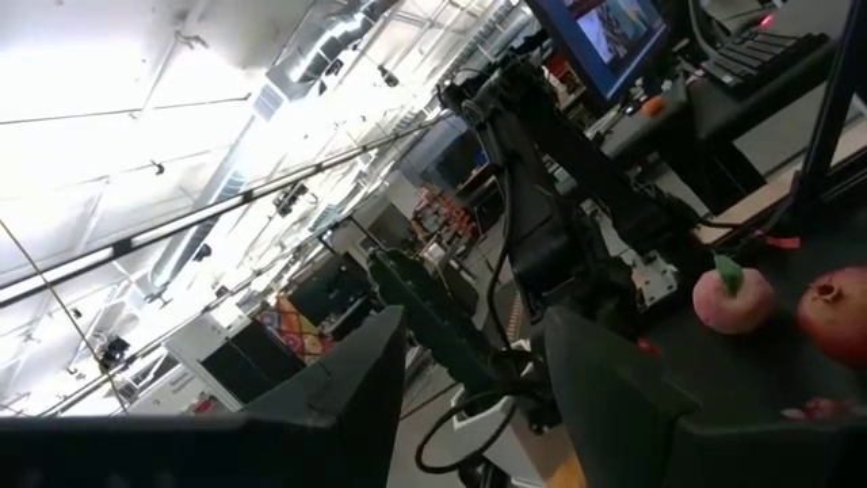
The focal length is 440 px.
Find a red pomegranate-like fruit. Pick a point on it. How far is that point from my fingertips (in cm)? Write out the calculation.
Where the fingertips would meet: at (478, 324), depth ≈ 11.0 cm
Red pomegranate-like fruit: at (832, 307), depth ≈ 33.4 cm
Ahead = object depth − fingertip depth = 33.4 − 11.0 = 22.4 cm
Right of the fingertips ≈ 29.3 cm
Down from the fingertips ≈ 2.6 cm
Total distance = √(ahead² + right² + down²) = √(22.4² + 29.3² + 2.6²) = 37.0 cm
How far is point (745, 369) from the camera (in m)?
0.444
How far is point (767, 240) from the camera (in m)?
0.546
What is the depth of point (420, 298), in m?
0.492
